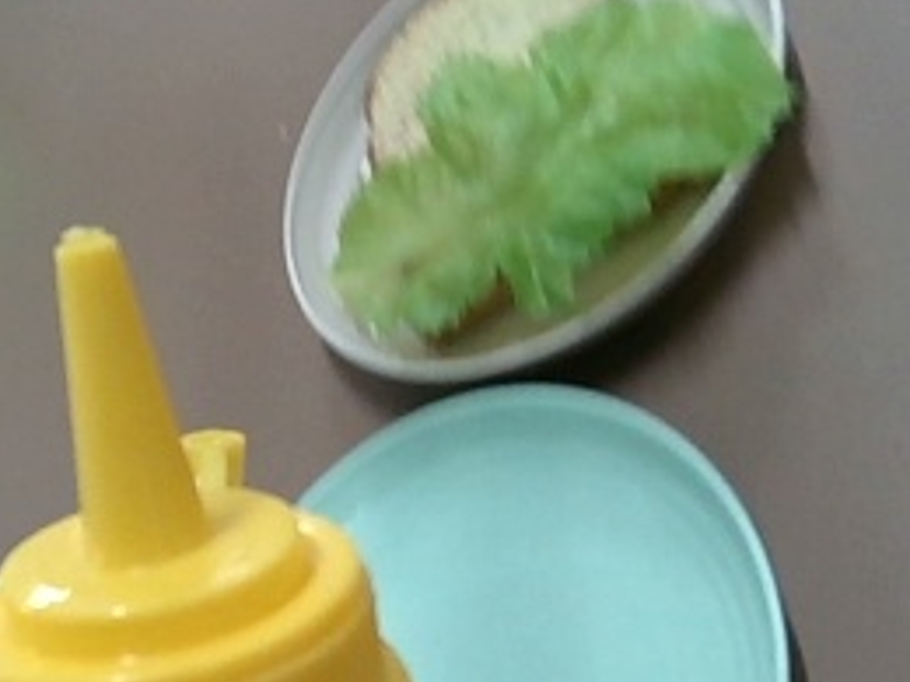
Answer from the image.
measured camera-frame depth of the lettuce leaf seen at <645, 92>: 42.1 centimeters
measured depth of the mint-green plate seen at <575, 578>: 40.7 centimeters
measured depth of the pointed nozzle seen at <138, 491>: 11.7 centimeters
